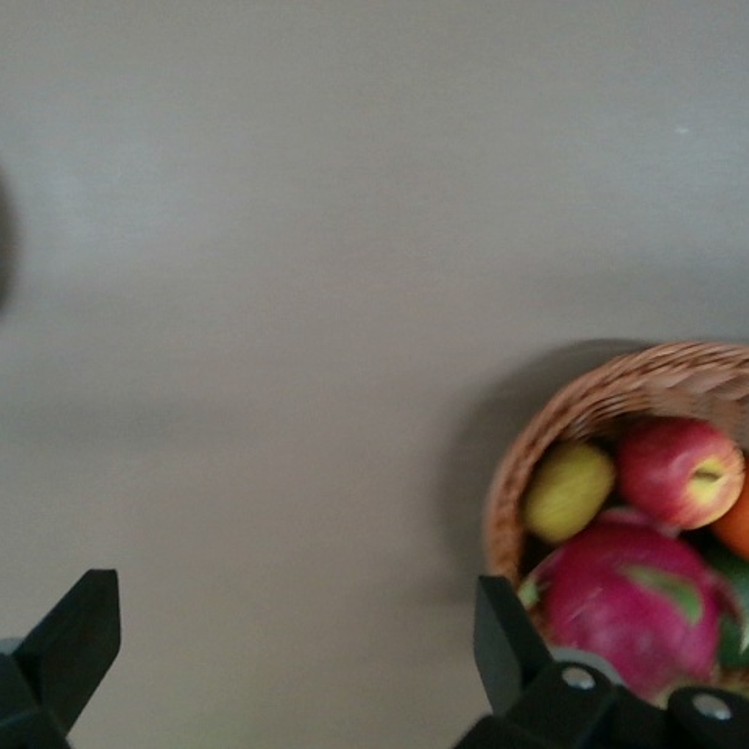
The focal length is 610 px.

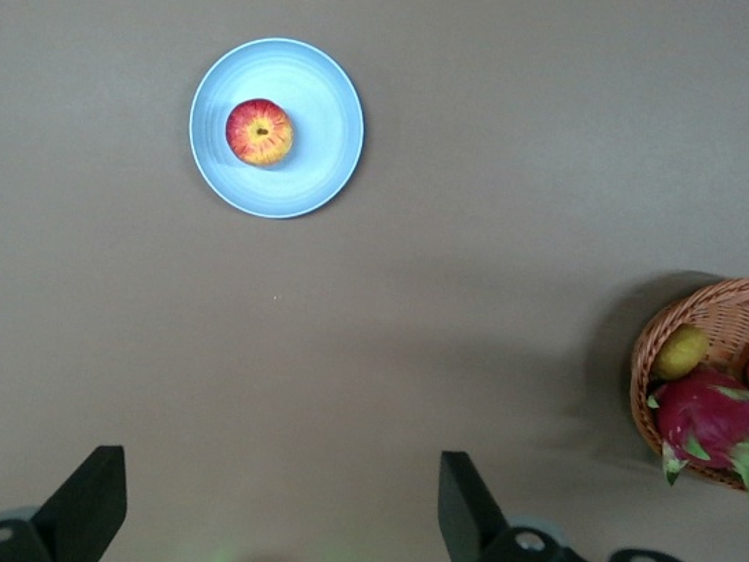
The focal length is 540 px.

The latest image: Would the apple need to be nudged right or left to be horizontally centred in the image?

right

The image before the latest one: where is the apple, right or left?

right

